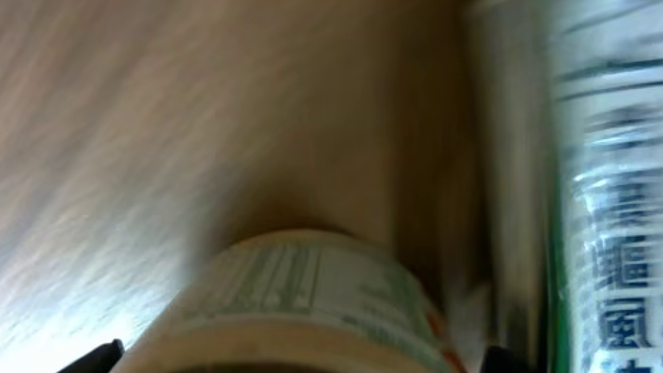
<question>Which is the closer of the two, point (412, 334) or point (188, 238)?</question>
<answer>I'd say point (412, 334).</answer>
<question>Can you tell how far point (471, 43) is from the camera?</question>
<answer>103 mm, roughly.</answer>
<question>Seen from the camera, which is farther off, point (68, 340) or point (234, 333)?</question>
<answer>The farther one is point (68, 340).</answer>
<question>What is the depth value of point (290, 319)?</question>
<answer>Somewhere near 66 mm.</answer>
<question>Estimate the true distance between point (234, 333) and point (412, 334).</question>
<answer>I get 28 mm.</answer>
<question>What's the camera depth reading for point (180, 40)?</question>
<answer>Point (180, 40) sits about 104 mm away.</answer>
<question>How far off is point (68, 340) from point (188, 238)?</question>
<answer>Roughly 45 mm in a straight line.</answer>
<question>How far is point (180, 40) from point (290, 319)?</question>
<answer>That's roughly 70 mm.</answer>
